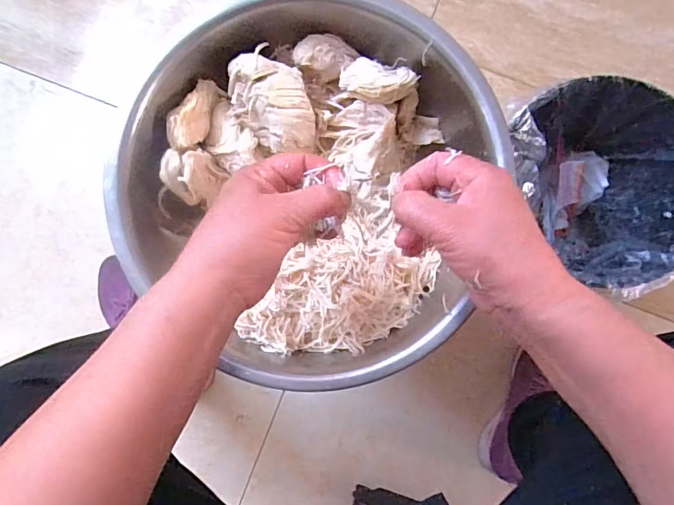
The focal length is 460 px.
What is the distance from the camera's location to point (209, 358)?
0.27 meters

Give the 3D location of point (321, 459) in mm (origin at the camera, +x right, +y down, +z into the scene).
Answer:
(-24, 311, 692)

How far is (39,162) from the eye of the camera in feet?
2.42

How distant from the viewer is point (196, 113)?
1.335 feet

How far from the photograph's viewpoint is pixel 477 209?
10.14 inches

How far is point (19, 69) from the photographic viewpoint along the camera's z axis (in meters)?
0.74

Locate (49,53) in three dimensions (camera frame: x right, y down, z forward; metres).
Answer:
(-0.459, -0.318, 0.734)

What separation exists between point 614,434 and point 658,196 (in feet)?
1.16

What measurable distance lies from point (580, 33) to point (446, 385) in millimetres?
570

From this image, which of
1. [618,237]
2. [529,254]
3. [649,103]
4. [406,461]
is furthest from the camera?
[406,461]

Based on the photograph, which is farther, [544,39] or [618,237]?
[544,39]

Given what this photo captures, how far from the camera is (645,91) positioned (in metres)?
0.47

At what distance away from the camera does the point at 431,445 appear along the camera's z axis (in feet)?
2.25

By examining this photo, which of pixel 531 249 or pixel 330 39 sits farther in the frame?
pixel 330 39

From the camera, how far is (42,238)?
0.74 meters

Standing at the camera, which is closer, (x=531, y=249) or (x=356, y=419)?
(x=531, y=249)

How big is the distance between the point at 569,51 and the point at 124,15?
2.313 feet

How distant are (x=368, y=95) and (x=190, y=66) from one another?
0.516 feet

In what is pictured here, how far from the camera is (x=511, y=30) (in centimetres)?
69.8

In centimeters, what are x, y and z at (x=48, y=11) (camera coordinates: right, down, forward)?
(-46.1, -38.7, 73.7)

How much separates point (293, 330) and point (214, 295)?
0.16 meters

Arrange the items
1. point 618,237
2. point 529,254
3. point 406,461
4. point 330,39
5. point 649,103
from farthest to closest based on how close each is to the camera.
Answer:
point 406,461, point 618,237, point 649,103, point 330,39, point 529,254

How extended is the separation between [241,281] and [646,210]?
1.550 ft
